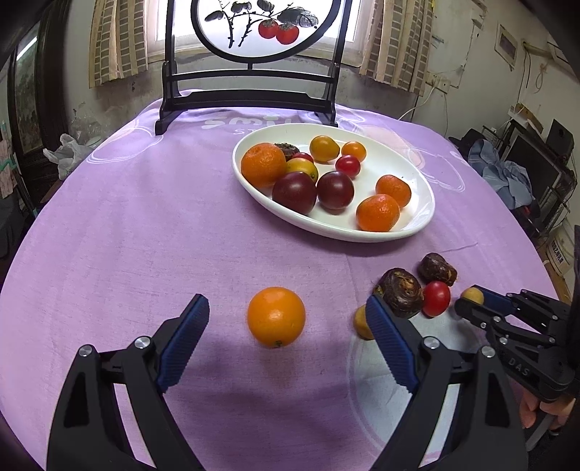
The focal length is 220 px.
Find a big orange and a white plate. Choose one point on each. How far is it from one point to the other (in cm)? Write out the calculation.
Big orange: pixel (276, 313), depth: about 12.3 cm
White plate: pixel (381, 161), depth: about 31.4 cm
Difference across the image: about 22.6 cm
Depth difference = 31.4 - 12.3 = 19.1 cm
Straight-line distance = sqrt(difference across the image^2 + depth difference^2) = sqrt(22.6^2 + 19.1^2) = 29.6 cm
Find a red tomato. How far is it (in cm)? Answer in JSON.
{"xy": [435, 293], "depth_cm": 15.2}
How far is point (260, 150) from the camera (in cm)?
20.1
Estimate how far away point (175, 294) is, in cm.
15.2
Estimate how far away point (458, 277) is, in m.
0.20
